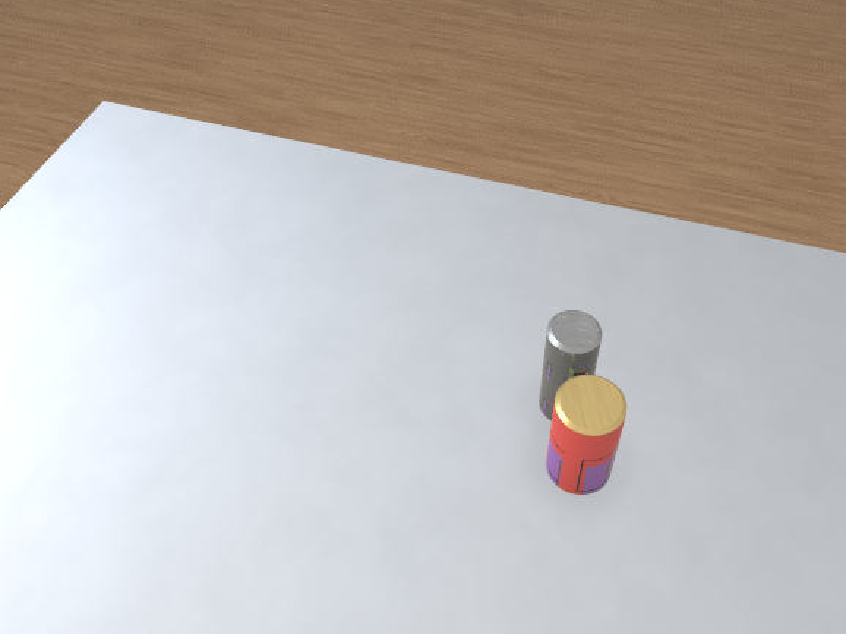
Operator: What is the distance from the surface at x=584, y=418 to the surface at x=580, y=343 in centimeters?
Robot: About 8 centimetres.
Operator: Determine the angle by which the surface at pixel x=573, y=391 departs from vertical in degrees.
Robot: About 89 degrees.
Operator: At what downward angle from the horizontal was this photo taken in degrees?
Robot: About 51 degrees.
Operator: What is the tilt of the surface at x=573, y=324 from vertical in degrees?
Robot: About 90 degrees.
